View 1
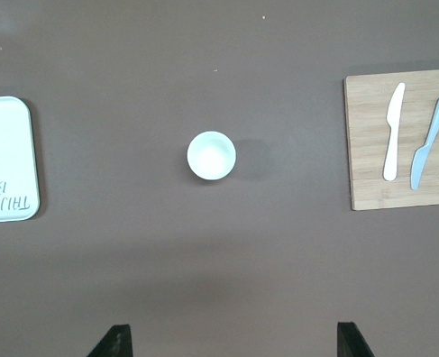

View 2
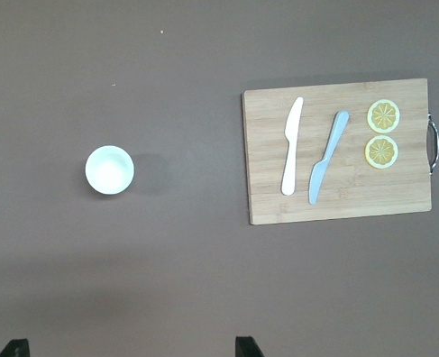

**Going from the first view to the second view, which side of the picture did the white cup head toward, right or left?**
left

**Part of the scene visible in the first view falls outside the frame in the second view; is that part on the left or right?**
left

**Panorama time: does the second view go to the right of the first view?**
yes

